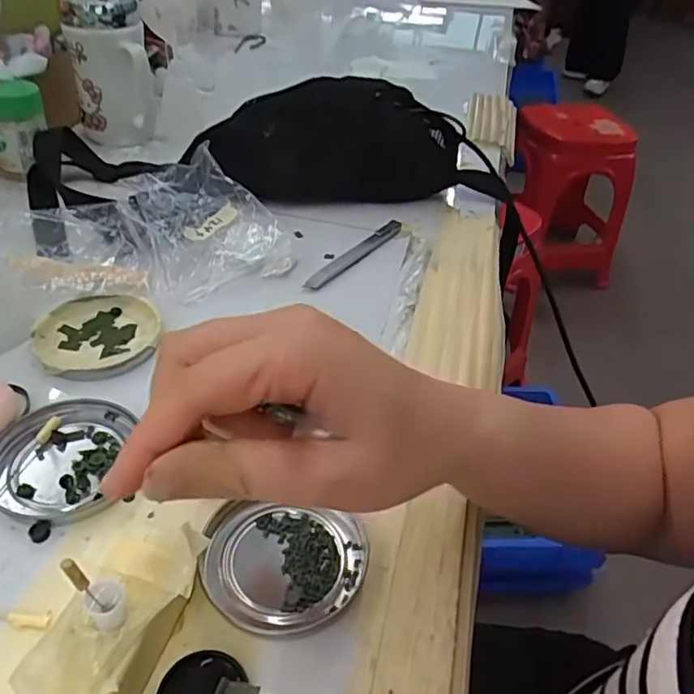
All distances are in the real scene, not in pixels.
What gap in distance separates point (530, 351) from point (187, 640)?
1.462m

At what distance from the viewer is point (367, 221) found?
552 mm

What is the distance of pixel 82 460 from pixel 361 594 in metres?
0.167

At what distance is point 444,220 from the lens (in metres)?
0.570

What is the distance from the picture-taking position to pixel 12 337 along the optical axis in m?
0.387

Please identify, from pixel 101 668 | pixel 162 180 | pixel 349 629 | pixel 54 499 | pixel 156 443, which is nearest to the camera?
pixel 156 443

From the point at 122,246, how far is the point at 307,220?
0.173 metres

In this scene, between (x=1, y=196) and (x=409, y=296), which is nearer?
(x=409, y=296)

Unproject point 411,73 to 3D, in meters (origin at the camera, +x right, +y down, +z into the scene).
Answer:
(0.111, -0.469, 1.009)

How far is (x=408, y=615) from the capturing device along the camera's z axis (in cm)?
27.3

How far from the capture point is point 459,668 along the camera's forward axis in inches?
10.07

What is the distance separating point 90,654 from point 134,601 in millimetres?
23

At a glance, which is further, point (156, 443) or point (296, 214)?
point (296, 214)

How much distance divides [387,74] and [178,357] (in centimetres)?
95.8

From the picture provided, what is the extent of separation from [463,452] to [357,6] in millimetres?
1933

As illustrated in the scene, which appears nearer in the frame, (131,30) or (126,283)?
(126,283)

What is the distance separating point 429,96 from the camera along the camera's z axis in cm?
108.5

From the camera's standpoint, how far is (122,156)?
610mm

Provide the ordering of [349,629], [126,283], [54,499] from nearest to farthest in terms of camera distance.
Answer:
[349,629], [54,499], [126,283]

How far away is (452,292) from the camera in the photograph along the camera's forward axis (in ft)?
1.485

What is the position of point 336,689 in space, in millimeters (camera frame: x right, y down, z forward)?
(-4, 143, 246)

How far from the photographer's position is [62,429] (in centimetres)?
33.9

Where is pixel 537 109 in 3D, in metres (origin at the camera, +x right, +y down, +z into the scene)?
(0.574, -0.716, 1.770)
